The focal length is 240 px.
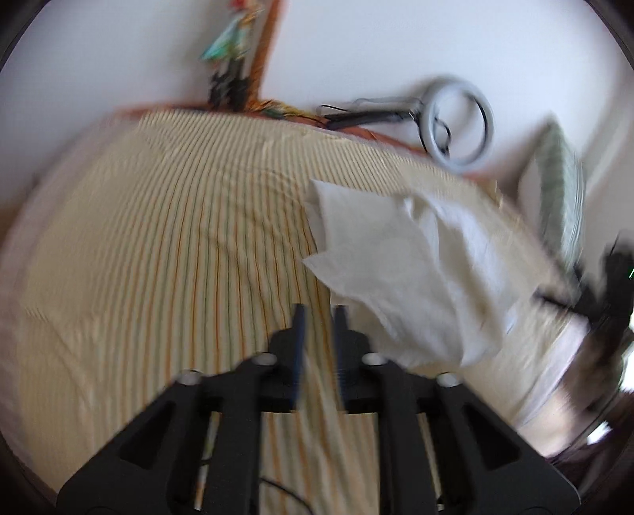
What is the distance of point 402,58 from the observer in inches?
15.52

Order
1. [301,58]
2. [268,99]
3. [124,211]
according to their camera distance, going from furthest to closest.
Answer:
[268,99]
[301,58]
[124,211]

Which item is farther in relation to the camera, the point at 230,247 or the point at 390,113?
the point at 390,113

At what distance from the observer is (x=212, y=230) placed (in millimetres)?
209

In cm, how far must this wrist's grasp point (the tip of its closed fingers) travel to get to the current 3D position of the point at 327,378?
6.4

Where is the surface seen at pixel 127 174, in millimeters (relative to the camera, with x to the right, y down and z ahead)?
(-230, -92, 220)

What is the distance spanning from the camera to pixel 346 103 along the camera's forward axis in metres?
0.48

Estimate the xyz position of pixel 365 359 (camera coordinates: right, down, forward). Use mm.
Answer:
(17, 37, 76)

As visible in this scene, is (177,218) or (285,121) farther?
(285,121)

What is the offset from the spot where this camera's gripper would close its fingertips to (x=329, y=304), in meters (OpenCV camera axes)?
(0.010, 0.010, 0.068)

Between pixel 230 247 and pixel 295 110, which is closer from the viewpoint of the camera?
pixel 230 247

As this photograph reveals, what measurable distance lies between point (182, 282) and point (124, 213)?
4.32 inches

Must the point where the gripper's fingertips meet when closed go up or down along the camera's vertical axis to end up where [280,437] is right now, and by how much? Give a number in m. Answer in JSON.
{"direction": "down", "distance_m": 0.087}

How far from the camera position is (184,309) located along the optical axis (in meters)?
0.16

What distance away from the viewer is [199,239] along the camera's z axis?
0.20 metres

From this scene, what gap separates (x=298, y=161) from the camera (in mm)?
323

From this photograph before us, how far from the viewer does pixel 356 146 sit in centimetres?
41.8

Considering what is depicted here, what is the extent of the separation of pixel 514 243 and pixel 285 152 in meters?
0.52

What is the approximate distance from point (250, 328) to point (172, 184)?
18.3 centimetres

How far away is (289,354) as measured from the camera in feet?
0.25

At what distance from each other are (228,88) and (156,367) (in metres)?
0.47

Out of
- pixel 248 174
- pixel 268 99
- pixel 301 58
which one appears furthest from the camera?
pixel 268 99

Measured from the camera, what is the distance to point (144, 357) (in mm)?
125

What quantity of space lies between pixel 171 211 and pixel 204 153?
11.3cm

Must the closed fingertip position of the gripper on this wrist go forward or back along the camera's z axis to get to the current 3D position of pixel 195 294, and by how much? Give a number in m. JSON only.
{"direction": "forward", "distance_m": 0.037}

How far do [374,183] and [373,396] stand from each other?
32.5 centimetres

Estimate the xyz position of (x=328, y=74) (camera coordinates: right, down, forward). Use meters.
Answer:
(0.024, -0.372, 0.421)
